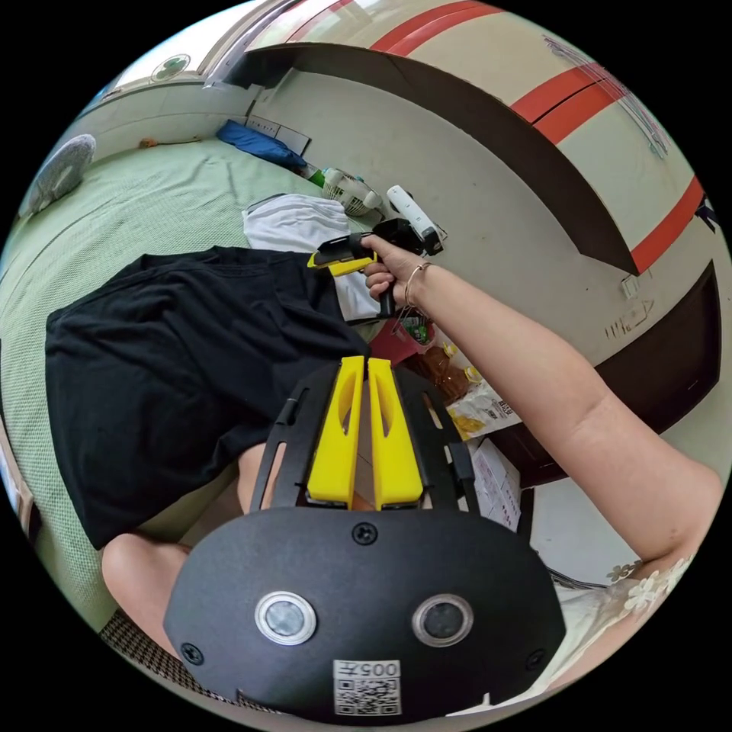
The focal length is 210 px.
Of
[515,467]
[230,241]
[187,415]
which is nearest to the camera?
[187,415]

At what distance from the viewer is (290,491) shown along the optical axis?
0.060 meters

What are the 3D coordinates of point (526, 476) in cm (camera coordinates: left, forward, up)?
(-194.8, 202.9, -130.2)

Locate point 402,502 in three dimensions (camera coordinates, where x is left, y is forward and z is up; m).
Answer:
(-0.011, 0.063, -0.044)

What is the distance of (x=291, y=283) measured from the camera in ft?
1.465

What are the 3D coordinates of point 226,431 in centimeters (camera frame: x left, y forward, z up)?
(25.3, 31.8, -10.7)

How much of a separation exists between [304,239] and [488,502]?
2132mm

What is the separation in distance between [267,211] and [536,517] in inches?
132.00

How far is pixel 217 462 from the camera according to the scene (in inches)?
11.38

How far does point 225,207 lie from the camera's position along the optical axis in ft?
1.603

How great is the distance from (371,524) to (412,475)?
0.025m

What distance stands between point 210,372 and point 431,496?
38.6 centimetres

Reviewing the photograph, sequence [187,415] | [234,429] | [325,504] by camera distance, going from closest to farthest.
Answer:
[325,504] → [187,415] → [234,429]

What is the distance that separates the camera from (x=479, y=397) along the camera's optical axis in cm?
128.5

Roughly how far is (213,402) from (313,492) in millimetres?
347

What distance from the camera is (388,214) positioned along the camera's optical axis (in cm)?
109.3

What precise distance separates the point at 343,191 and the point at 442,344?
3.454ft

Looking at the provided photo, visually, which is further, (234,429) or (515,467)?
(515,467)

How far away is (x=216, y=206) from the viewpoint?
0.472 meters

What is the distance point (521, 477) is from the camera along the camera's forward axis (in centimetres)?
205.3

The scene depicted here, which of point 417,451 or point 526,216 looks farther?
point 526,216

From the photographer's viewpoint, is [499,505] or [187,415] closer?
[187,415]

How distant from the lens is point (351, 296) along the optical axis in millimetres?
574
